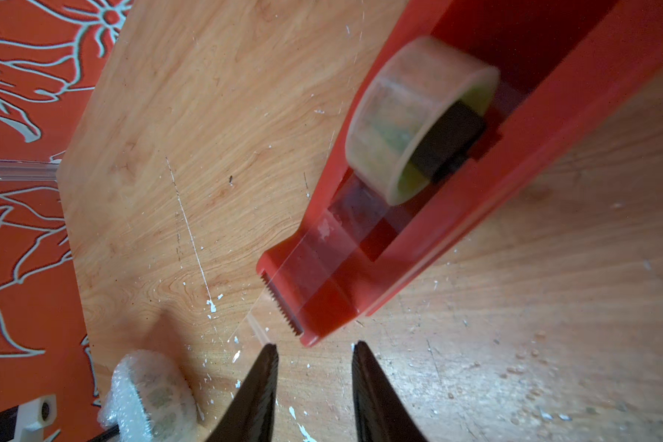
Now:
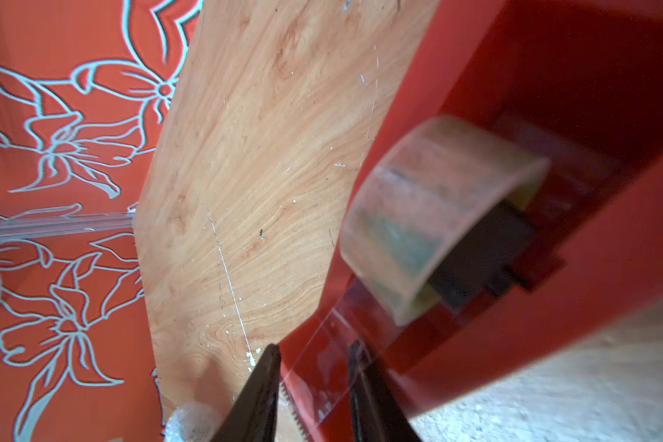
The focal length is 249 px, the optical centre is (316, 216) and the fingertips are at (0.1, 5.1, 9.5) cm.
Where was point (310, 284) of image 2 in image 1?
[281, 225]
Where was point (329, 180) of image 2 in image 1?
[307, 126]
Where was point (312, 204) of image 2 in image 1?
[288, 149]
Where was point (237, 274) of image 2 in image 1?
[200, 224]
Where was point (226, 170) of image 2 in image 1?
[191, 114]
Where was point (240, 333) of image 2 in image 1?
[200, 282]
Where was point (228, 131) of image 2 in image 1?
[197, 72]
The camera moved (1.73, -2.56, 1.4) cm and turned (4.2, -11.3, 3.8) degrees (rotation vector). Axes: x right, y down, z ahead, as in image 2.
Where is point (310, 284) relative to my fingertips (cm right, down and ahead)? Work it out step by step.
In image 1: (281, 225)
Lens distortion: small, but non-square pixels can throw off triangulation
Depth ≈ 18.9 cm
Right of the camera ≈ -0.5 cm
Down from the camera ≈ 4.8 cm
From the fingertips = (right, down, depth) − fingertips = (-0.5, 4.8, 18.9) − (0.1, 5.1, 9.5) = (-0.6, -0.3, 9.4) cm
Between the fingers? no
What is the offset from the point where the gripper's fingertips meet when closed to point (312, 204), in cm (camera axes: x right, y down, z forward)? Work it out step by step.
In image 1: (288, 149)
Lens distortion: small, but non-square pixels can throw off triangulation
Depth ≈ 18.0 cm
Right of the camera = (x − centre x) × depth ÷ focal length = (312 − 316) × 18.0 ÷ 249 = -0.3 cm
Down from the camera = (y − centre y) × depth ÷ focal length = (204 − 216) × 18.0 ÷ 249 = -0.9 cm
From the fingertips = (right, down, depth) − fingertips = (-0.3, -0.9, 18.0) − (0.1, 5.1, 9.5) = (-0.4, -6.0, 8.5) cm
Between the fingers? no
